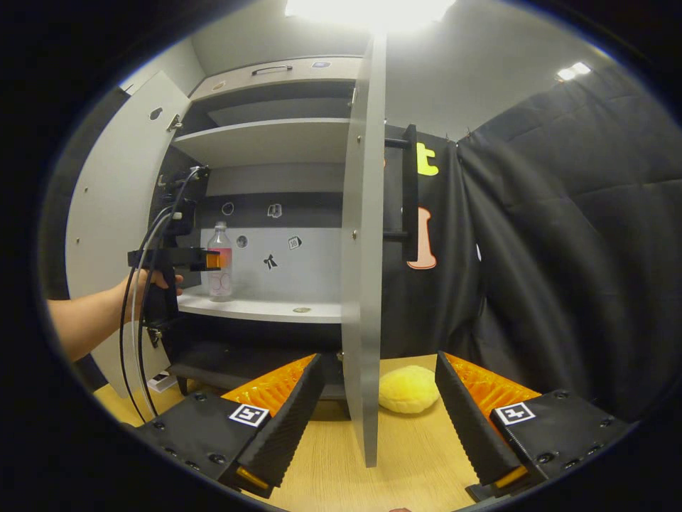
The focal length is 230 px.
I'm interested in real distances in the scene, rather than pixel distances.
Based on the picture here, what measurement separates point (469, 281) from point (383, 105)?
3.371 feet

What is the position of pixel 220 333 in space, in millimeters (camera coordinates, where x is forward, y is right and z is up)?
(709, -453, -308)

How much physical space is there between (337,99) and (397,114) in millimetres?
867

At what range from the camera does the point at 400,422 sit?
467mm

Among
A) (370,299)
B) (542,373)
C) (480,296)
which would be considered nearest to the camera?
(370,299)

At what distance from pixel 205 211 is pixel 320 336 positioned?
629 millimetres

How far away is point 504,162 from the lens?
0.778 m

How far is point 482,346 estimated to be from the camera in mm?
887

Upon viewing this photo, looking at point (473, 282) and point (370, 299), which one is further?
point (473, 282)

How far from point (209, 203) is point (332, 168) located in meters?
0.425

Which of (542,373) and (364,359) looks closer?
(364,359)

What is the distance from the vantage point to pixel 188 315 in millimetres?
630

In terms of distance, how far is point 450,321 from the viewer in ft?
3.171

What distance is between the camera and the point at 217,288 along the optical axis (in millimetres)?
496

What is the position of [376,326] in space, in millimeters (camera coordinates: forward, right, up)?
(161, 25, -59)

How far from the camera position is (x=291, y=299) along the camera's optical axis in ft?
1.965

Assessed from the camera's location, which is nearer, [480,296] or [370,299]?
[370,299]

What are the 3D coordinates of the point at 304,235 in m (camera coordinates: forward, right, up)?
(0.692, -0.113, 0.073)

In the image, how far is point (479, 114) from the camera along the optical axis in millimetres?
1029

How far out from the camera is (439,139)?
112.3cm

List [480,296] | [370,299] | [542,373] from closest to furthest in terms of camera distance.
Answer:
[370,299]
[542,373]
[480,296]

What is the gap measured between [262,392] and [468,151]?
4.580ft

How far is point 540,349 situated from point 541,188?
2.433 ft
